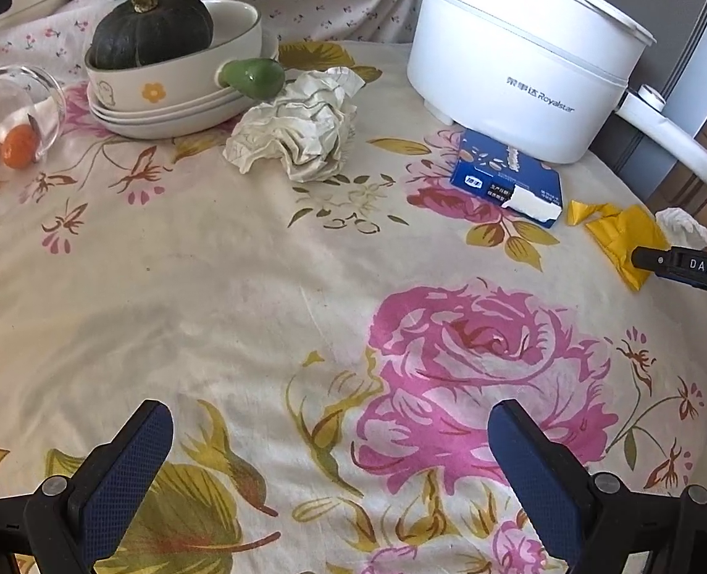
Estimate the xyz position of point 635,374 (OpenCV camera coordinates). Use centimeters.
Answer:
(20.2, 6.1, 21.0)

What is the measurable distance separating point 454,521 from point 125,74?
33.6 cm

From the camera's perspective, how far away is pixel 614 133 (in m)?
0.448

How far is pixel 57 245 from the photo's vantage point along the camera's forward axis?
7.62 inches

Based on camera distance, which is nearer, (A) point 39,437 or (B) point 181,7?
(A) point 39,437

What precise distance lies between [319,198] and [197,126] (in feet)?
0.380

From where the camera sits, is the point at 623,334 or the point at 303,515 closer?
the point at 303,515

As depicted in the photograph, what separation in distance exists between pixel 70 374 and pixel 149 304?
62mm

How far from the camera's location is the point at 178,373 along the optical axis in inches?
6.79

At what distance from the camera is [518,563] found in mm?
140

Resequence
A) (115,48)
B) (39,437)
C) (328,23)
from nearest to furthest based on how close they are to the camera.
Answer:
(39,437) < (115,48) < (328,23)

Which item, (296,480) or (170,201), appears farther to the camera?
(170,201)

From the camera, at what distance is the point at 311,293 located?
208mm

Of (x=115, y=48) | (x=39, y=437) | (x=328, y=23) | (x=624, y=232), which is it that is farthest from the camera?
(x=328, y=23)

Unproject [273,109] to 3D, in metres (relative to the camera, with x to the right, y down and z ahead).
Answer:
(-0.052, -0.119, 0.230)

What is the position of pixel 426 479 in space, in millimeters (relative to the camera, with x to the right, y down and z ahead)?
(37, 93, 164)

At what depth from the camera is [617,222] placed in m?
0.287

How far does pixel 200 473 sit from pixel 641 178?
0.634 meters

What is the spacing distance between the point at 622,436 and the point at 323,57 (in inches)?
17.80

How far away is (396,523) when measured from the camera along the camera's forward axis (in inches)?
5.99

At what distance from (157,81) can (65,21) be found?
8.31 inches

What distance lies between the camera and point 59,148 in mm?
237

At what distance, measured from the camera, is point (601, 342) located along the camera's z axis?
221 millimetres
